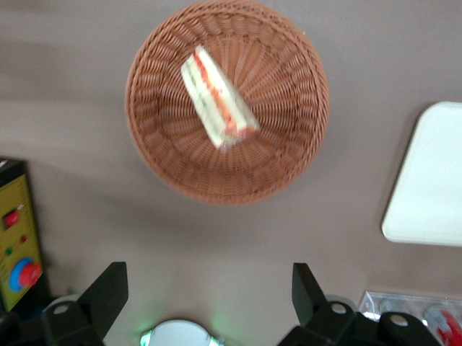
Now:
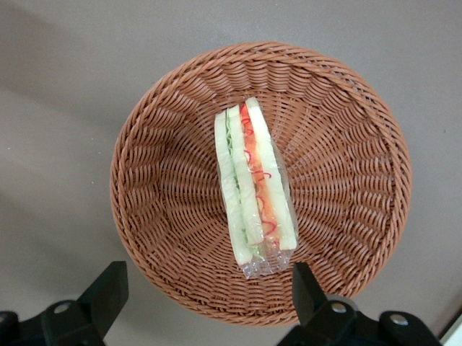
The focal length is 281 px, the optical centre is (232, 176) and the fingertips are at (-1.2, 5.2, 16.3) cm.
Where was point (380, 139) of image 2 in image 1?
[291, 42]
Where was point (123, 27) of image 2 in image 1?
[100, 29]
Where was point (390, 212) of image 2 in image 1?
[316, 91]
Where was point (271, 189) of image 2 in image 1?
[224, 98]
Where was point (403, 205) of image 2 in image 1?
[322, 82]
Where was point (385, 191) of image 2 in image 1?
[309, 77]
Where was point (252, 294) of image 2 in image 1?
[250, 180]
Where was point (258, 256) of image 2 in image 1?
[226, 140]
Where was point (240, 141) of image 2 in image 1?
[199, 77]
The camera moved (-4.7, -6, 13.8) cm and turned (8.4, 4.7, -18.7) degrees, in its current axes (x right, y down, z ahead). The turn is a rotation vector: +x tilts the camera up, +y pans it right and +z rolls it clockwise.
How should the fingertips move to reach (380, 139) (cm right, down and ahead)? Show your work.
Same point in image 1: (291, 42)
Lens distortion: small
Without the rotation = (291, 42) rotated by (-8.4, -4.7, 18.7) degrees = (296, 111)
Shift in x = 296 − 380 = -84 px
Pixels from centre = 296 − 232 = 64 px
Depth = (focal length × move right − pixels from centre × move ahead) ÷ shift = (281 × (-4.7) − 64 × 13.8) ÷ (-84) = (-1320.7 − 883.2) ÷ (-84) = -2203.9 ÷ (-84) = 26.2 cm
Right of the camera = (x − centre x) × depth ÷ focal length = (380 − 232) × 26.2 ÷ 281 = 13.8 cm
Down from the camera = (y − centre y) × depth ÷ focal length = (139 − 176) × 26.2 ÷ 281 = -3.4 cm
From the fingertips = (right, down, depth) − fingertips = (13.8, -3.4, 26.2) − (-1.2, 5.2, 16.3) = (15.0, -8.6, 9.9) cm
Is that point where the fingertips would close? no
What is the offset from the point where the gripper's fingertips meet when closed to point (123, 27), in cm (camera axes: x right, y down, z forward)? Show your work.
Same point in image 1: (100, 29)
Lens distortion: small, but the shift is too small to rely on once the turn is undone
Depth ≈ 28.8 cm
Right of the camera ≈ -11.3 cm
Down from the camera ≈ -15.5 cm
From the fingertips = (right, down, depth) − fingertips = (-11.3, -15.5, 28.8) − (-1.2, 5.2, 16.3) = (-10.1, -20.7, 12.5) cm
Is that point where the fingertips would close? no
